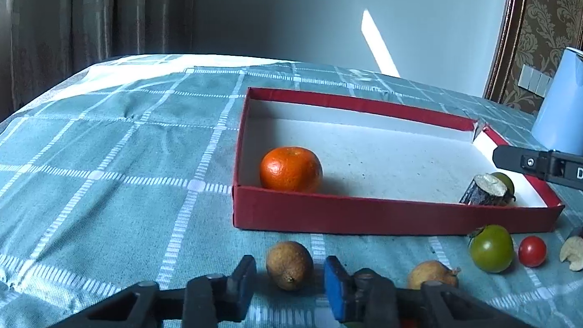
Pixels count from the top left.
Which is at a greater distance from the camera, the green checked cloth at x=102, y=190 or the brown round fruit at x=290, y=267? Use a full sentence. Checking the green checked cloth at x=102, y=190 against the brown round fruit at x=290, y=267, the farther from the camera turns out to be the green checked cloth.
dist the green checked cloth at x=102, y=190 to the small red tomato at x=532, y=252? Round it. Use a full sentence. A string stretched from the green checked cloth at x=102, y=190 to the small red tomato at x=532, y=252 would measure 34 centimeters.
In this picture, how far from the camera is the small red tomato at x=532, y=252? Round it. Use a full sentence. From the lens, the small red tomato at x=532, y=252 is about 18 centimeters away.
